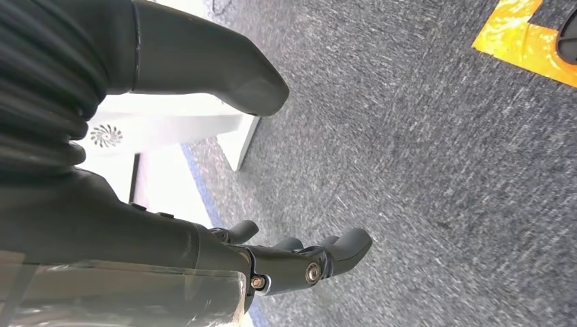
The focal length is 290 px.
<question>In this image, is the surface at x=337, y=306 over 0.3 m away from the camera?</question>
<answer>Yes.</answer>
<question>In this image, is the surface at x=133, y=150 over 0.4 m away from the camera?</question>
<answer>Yes.</answer>
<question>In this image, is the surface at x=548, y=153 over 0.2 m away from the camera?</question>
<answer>Yes.</answer>
